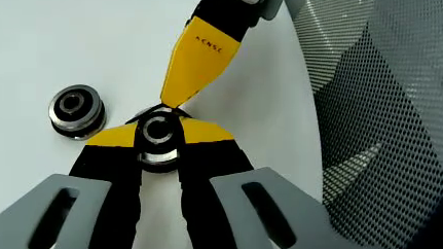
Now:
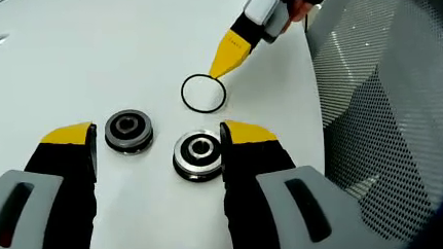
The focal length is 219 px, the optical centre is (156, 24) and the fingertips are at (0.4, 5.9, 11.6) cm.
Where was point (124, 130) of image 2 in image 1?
[69, 109]
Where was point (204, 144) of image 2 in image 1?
[161, 125]
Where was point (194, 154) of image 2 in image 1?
[150, 139]
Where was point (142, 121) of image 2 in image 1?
[89, 98]
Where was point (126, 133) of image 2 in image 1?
[72, 113]
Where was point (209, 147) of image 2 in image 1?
[169, 130]
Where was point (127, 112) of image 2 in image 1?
[74, 88]
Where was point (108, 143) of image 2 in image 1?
[54, 127]
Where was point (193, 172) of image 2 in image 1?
[151, 161]
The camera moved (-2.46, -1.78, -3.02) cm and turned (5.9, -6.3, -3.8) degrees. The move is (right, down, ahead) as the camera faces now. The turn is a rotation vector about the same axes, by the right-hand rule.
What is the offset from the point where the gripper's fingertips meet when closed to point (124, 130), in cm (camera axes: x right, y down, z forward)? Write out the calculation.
Match in image 1: (69, 109)
Lens distortion: too large to triangulate
Depth by eye ~ 16.9 cm
Right of the camera ~ -2.7 cm
Down from the camera ~ 9.0 cm
Offset = (right, down, depth) - fingertips = (-2.7, 9.0, 16.9) - (0.4, 5.9, 11.6) = (-3.1, 3.1, 5.3) cm
Between the fingers? no
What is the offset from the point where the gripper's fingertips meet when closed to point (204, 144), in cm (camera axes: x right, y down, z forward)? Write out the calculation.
Match in image 1: (161, 125)
Lens distortion: too large to triangulate
Depth by eye ~ 14.8 cm
Right of the camera ~ 3.6 cm
Down from the camera ~ 9.3 cm
Offset = (right, down, depth) - fingertips = (3.6, 9.3, 14.8) - (0.4, 5.9, 11.6) = (3.2, 3.4, 3.2) cm
Between the fingers? no
